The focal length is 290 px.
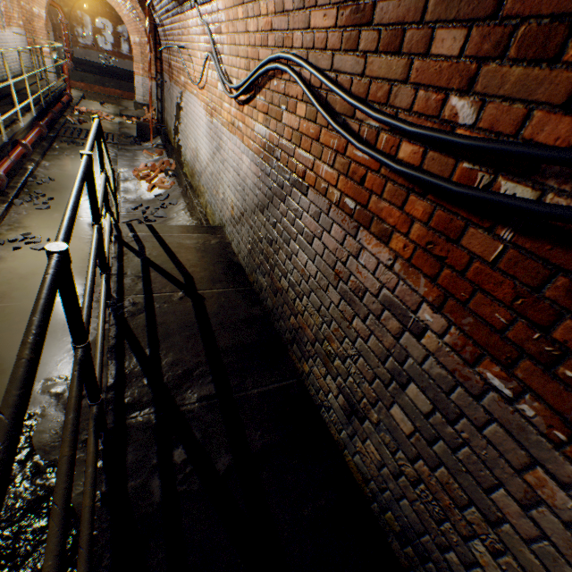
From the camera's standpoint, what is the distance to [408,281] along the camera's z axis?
1338 mm

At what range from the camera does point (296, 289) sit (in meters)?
2.35

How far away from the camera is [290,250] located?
238 centimetres

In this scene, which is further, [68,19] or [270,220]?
[68,19]

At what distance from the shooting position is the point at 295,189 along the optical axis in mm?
2219

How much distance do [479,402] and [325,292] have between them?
3.51 ft

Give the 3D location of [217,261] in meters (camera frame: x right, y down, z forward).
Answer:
(-0.84, -0.30, 3.51)

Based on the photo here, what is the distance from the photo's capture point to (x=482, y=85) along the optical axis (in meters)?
0.95

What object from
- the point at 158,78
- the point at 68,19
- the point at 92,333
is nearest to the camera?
the point at 92,333

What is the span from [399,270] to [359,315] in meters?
0.40

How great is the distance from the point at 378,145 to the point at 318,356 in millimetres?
1419

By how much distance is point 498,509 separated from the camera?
1066 millimetres

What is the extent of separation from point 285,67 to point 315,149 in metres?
0.65

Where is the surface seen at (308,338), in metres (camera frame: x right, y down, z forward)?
(0.18, 0.41, 2.22)

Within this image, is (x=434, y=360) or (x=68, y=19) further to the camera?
(x=68, y=19)

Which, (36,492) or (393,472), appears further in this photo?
(36,492)

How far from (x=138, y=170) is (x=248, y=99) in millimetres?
6000

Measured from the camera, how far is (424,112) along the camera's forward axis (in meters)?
1.15

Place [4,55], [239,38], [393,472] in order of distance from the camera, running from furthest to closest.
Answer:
1. [4,55]
2. [239,38]
3. [393,472]

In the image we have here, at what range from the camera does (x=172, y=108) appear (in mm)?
8125

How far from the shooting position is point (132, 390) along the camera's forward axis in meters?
1.97

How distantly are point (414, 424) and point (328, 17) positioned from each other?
2.18m

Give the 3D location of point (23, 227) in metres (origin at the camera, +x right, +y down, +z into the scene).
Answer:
(-4.41, -0.99, 4.81)
